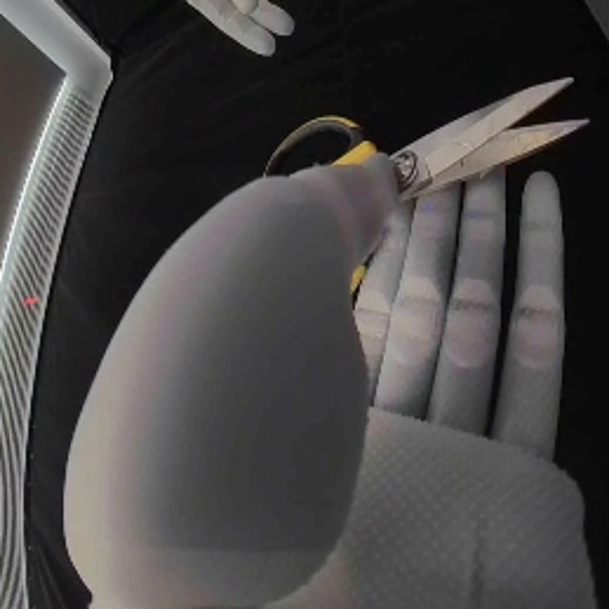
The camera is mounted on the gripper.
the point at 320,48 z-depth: 67.2 centimeters
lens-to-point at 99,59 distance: 123.1 centimeters
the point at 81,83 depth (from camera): 117.0 centimeters
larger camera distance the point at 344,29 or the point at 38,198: the point at 38,198
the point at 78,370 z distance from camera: 91.3 centimeters
